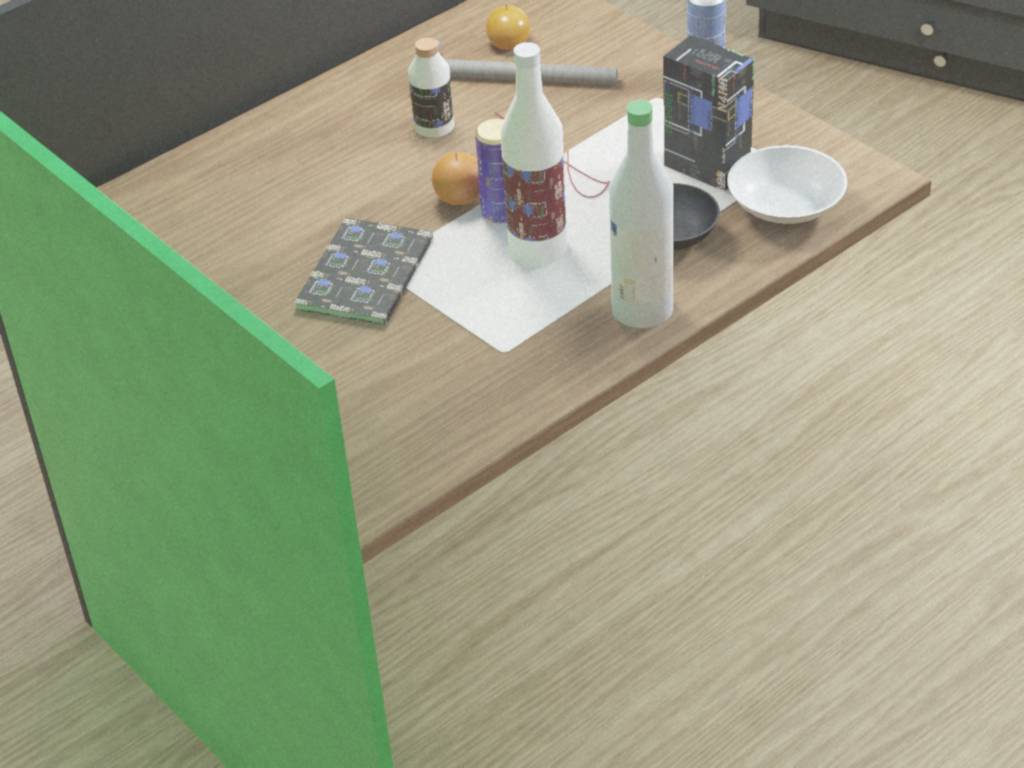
The depth of point (945,583) is 10.5 feet.
The depth of the box at (706,110) is 8.6 feet.
The depth of the bowl at (787,183) is 8.8 feet.
The depth of point (430,86) is 9.1 feet.
The depth of the bottle at (430,90) is 9.1 feet.
The depth of point (418,72) is 9.0 feet.
The estimated depth of point (76,166) from the camera is 9.0 feet.
